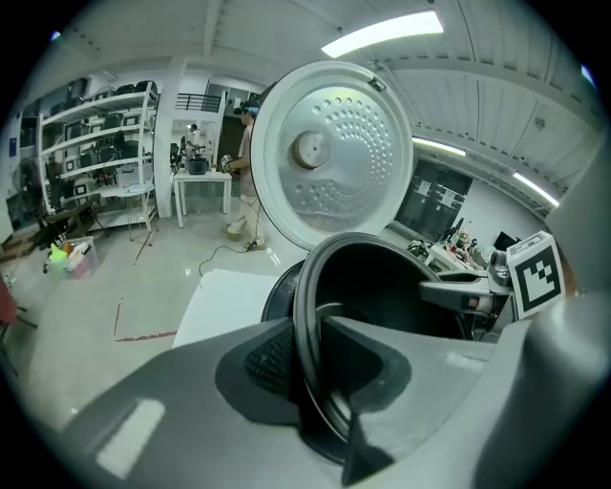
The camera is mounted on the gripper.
I'd like the distance from the camera to the spot at pixel (x=183, y=254).
(A) 268.0 cm (B) 532.0 cm (C) 1056.1 cm (D) 135.0 cm
-> D
camera to the spot at pixel (x=426, y=322) distance pls
(A) 136.5 cm (B) 30.5 cm (C) 14.4 cm (D) 64.5 cm
-> C
Distance between the spot at pixel (x=229, y=244) and the spot at pixel (x=183, y=254) please
(A) 57.4 cm (B) 219.2 cm (C) 112.1 cm (D) 29.3 cm
-> A
For this photo, is the spot at pixel (x=229, y=244) or the spot at pixel (x=299, y=160) closer to the camera?
(A) the spot at pixel (x=299, y=160) (B) the spot at pixel (x=229, y=244)
-> A
